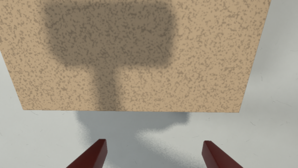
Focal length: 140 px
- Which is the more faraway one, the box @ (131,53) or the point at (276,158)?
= point at (276,158)
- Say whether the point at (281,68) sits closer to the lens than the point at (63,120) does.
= Yes
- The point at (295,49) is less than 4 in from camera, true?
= No
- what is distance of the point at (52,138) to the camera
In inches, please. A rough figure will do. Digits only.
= 8
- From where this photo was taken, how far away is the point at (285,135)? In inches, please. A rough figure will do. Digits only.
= 7
